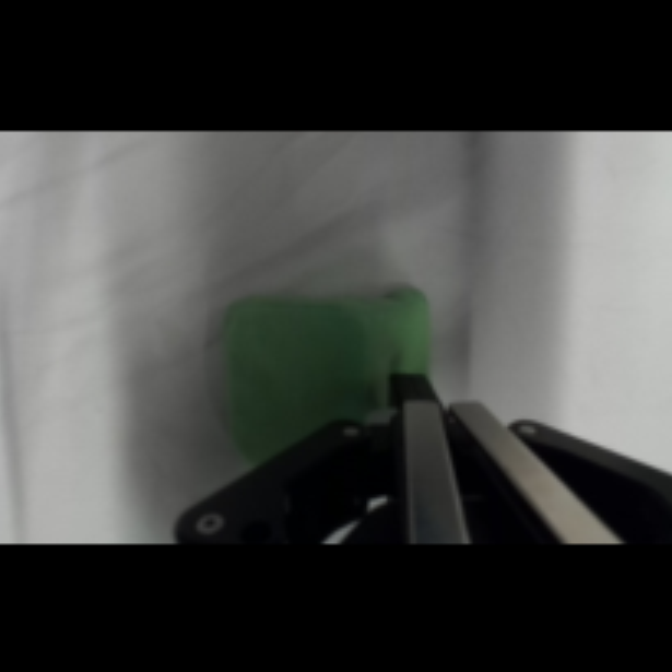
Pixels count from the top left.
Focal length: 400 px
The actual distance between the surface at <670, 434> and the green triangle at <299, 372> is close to 23.6 centimetres.
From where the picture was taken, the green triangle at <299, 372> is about 16.7 centimetres away.
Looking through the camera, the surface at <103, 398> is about 17.9 centimetres away.
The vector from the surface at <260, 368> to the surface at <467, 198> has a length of 13.5 centimetres.
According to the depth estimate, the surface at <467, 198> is 20.4 centimetres from the camera.
